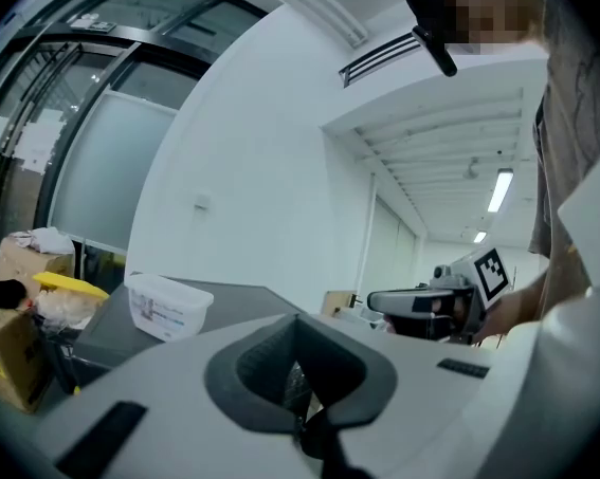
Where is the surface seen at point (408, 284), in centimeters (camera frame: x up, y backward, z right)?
(-141.2, -433.0, 337.7)

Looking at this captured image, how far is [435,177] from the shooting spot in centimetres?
198.6

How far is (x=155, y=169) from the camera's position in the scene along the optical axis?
685mm

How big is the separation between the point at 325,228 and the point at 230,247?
0.94 m

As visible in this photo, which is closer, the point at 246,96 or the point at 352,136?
the point at 246,96

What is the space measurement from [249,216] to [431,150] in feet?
7.53

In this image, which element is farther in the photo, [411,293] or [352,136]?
[352,136]

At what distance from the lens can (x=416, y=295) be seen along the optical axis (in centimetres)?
15.5

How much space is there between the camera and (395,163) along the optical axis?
6.830ft

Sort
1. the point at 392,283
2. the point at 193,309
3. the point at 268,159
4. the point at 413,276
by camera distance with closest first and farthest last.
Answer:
the point at 193,309 < the point at 268,159 < the point at 392,283 < the point at 413,276

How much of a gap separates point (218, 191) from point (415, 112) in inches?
78.45

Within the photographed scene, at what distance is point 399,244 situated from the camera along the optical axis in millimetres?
3460

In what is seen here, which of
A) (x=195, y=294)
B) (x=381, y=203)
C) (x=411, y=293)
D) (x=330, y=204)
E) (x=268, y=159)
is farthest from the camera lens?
(x=381, y=203)

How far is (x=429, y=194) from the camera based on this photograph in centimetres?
250.6

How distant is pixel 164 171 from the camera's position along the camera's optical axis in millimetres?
724

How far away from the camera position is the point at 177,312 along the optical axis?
0.20 metres

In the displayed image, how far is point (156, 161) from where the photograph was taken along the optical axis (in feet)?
2.23

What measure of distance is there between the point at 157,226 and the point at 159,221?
3.4cm

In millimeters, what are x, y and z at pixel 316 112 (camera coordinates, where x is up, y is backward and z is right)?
(1337, -1411, 188)

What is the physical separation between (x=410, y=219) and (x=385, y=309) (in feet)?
14.28

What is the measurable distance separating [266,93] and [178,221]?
1248 mm

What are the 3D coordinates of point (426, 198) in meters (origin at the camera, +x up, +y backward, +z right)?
(0.821, -2.686, 2.555)

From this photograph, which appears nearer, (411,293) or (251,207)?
(411,293)
